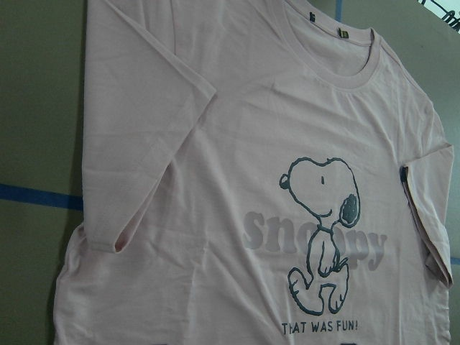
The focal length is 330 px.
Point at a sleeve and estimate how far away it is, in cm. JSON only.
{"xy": [146, 100], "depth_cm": 28.3}
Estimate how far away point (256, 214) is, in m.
0.32
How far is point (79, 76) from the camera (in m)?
0.26
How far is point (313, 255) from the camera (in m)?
0.35
